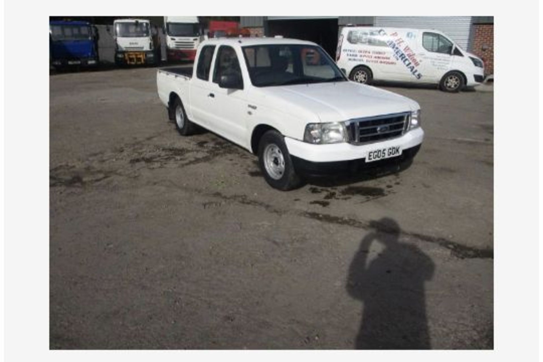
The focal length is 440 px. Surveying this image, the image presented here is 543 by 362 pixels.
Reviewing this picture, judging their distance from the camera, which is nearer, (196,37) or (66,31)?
(66,31)

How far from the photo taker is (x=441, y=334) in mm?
2986

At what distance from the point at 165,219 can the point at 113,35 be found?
22754 mm

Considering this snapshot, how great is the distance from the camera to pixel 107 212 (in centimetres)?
504

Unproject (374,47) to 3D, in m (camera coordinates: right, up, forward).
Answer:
(3.49, 4.50, 14.97)

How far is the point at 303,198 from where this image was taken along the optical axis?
5.29m

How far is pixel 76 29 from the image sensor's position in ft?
70.4

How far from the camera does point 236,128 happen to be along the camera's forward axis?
6.09 metres

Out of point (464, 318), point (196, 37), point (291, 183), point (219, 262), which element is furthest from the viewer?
point (196, 37)

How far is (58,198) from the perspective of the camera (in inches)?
216

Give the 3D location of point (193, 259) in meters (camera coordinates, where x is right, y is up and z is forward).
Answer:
(-0.69, -0.70, 3.94)

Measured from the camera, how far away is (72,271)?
3809 millimetres

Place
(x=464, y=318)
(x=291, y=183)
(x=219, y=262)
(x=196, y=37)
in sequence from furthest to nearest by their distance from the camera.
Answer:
(x=196, y=37), (x=291, y=183), (x=219, y=262), (x=464, y=318)

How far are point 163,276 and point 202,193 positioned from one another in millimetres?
1951

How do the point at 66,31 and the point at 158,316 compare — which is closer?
the point at 158,316

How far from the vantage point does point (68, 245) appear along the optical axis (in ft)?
14.0

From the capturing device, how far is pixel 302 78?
6.03 meters

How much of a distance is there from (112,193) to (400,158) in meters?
3.60

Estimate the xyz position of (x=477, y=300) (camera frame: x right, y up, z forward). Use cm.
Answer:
(156, -90, 334)

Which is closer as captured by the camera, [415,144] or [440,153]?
[415,144]

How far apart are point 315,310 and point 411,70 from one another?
1322 centimetres

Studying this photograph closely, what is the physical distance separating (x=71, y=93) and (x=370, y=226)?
44.2 ft

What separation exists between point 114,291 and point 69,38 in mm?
21304
